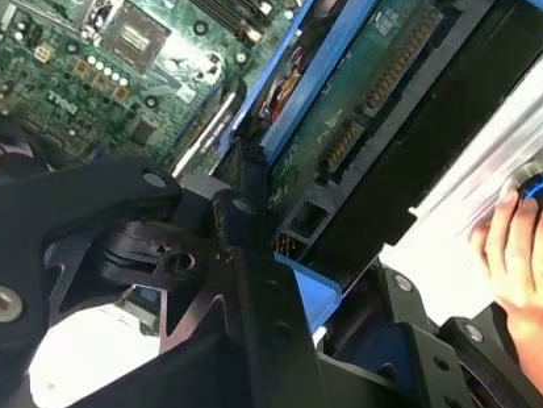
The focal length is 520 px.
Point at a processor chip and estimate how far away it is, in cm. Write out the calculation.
Position in the image: (140, 36)
Edge pixels: (116, 22), (158, 53)
Size in pixels = √((158 - 116)² + (53 - 22)²) = 52 px
Actual size ≈ 3.9 cm
Depth = focal length × actual size / size in pixels = 520 × 3.9 / 52 = 39.0 cm
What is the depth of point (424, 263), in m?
0.54
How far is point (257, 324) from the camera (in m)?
0.08
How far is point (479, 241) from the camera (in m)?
0.50
